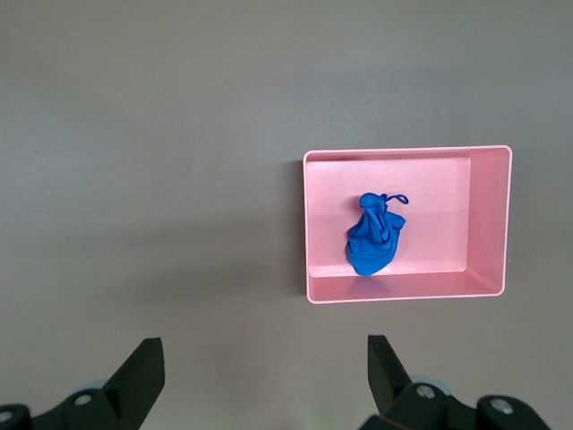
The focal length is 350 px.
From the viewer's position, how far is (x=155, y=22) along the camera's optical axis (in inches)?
22.49

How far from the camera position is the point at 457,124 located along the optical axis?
60.3 centimetres

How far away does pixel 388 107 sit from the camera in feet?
1.959

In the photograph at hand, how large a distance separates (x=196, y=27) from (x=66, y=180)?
1.143 feet

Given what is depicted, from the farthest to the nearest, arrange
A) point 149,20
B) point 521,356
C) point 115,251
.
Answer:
1. point 521,356
2. point 115,251
3. point 149,20

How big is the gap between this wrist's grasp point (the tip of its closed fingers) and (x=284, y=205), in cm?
46.3

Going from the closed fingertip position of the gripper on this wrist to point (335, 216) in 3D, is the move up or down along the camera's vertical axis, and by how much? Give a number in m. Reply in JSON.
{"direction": "up", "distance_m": 0.060}

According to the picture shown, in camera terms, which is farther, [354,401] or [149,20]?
[354,401]

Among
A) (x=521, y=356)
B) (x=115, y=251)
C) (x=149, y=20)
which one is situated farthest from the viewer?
(x=521, y=356)

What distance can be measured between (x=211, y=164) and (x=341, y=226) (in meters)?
0.256

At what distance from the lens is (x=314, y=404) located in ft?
2.225

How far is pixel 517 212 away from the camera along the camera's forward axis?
0.627 m

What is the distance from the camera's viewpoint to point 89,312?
642 mm

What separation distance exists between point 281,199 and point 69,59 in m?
0.428

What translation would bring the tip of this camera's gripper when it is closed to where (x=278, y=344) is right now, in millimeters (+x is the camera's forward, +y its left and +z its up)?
(495, 8, -184)

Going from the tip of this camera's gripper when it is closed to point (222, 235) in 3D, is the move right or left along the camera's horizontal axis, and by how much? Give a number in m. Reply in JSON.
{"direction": "left", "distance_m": 0.109}

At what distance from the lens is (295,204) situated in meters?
0.620

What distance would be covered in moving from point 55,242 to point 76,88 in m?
0.275

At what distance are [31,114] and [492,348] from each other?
3.102 ft

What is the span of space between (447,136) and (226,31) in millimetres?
418

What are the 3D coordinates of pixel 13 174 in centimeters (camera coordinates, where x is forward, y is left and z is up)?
(60.3, 48.3, 7.4)

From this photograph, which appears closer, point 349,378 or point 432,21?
point 432,21

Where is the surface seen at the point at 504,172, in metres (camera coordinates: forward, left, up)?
(0.542, -0.341, 0.069)

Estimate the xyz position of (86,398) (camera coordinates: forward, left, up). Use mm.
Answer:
(104, 61, -55)

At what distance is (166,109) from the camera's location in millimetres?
592

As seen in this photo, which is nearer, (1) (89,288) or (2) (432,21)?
(2) (432,21)

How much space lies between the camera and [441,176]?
62.0 cm
